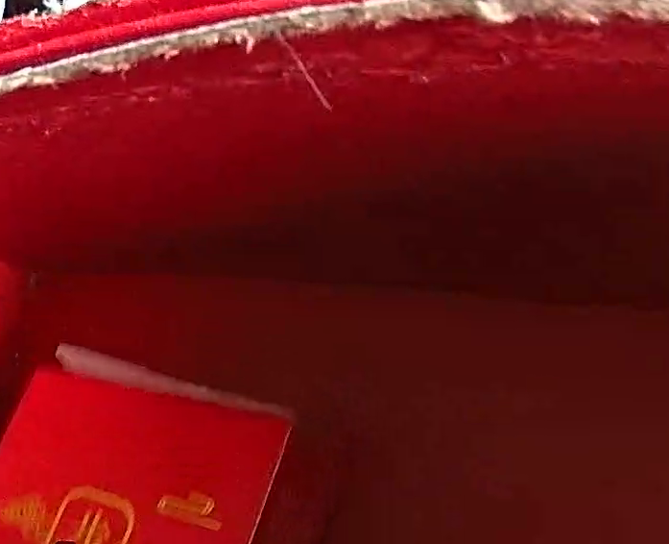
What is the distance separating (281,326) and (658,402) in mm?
112

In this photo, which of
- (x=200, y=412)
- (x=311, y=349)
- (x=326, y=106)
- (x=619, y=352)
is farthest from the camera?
(x=311, y=349)

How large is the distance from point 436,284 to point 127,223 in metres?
0.08

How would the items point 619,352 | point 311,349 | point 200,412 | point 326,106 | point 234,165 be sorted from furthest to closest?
1. point 311,349
2. point 619,352
3. point 200,412
4. point 234,165
5. point 326,106

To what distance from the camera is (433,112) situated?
99 mm

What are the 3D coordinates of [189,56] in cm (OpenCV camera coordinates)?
(-1.8, -2.9, 9.1)

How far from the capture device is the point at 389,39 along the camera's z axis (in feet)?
0.27

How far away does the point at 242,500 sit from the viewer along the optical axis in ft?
0.48

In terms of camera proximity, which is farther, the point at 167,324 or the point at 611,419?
the point at 167,324

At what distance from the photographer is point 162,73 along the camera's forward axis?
3.78 inches

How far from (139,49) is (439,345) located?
0.431 ft

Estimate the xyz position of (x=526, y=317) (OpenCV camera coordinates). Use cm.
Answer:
(5.3, 1.1, 19.2)

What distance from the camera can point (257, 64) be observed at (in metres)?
0.09

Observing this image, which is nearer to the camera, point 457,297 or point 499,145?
point 499,145

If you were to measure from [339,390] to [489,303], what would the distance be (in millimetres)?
50

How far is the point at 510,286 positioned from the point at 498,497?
0.180 ft

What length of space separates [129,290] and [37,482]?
103 millimetres

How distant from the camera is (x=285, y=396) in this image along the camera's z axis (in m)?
0.21

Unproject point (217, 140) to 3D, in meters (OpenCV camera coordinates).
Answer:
(-0.019, -0.022, 0.118)

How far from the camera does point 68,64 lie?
0.312ft

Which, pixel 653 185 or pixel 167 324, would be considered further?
pixel 167 324

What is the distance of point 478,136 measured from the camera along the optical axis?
10.4 centimetres

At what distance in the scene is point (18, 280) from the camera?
248mm
